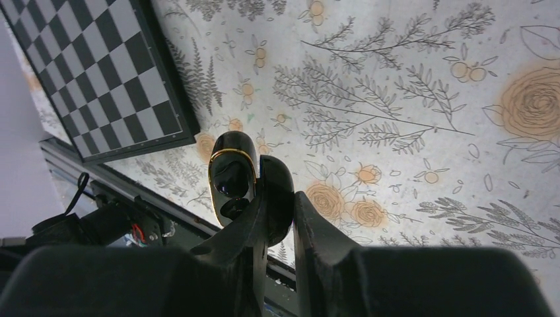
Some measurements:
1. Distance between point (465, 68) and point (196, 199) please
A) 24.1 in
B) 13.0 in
B)
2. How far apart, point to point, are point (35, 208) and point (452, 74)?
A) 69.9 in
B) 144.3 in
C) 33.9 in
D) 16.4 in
C)
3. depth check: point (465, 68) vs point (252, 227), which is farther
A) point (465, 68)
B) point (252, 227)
A)
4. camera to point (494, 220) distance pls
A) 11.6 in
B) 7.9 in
B)
